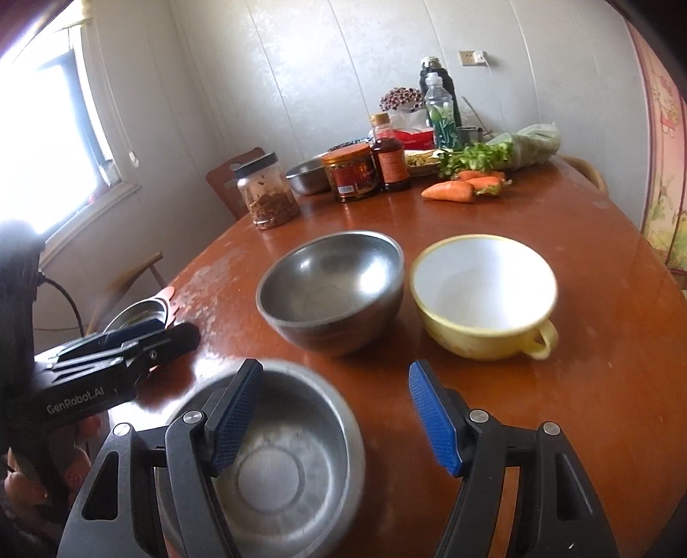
Question: Of the surface at (377,100) and the surface at (150,415), which sits deeper in the scene?
Answer: Measured from the camera, the farther of the surface at (377,100) and the surface at (150,415) is the surface at (377,100).

Question: Of the surface at (304,304) and the surface at (543,404), which sits deeper in the scene?
Answer: Measured from the camera, the farther of the surface at (304,304) and the surface at (543,404) is the surface at (304,304).

Question: Of the surface at (141,134) and the surface at (427,322), which sits deeper in the scene?
Answer: Measured from the camera, the farther of the surface at (141,134) and the surface at (427,322) is the surface at (141,134).

Question: Give me the depth of the surface at (476,107). Round it.
Answer: The depth of the surface at (476,107) is 31 in.

